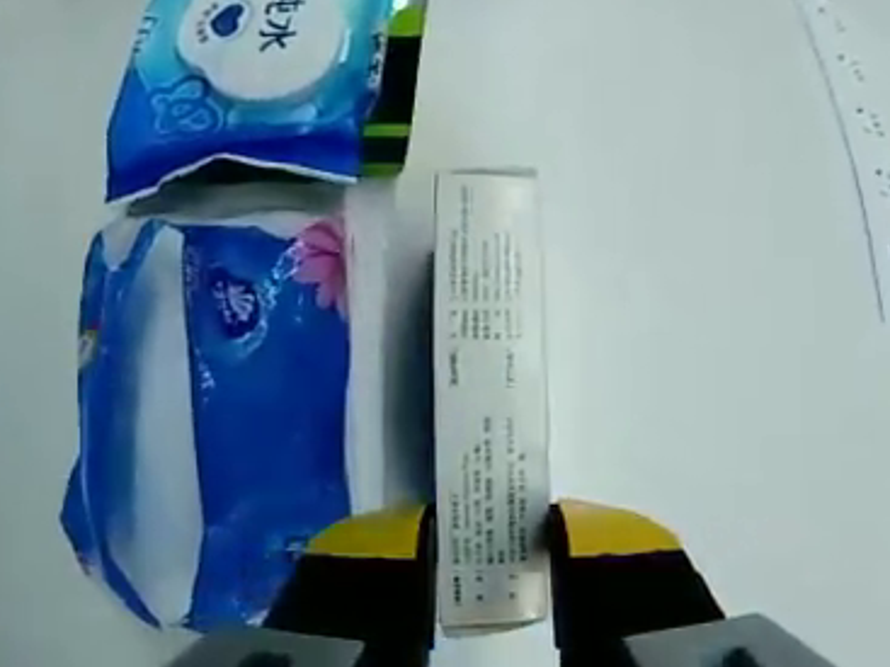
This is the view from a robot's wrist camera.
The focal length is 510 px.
How wide does the long white carton at (491,377) measure?
~2.7 cm

depth from camera for the blue soft pack at (212,411)
~11.0 cm

Tell me the distance between the blue soft pack at (212,411) and the long white carton at (491,377).
~7.0 cm

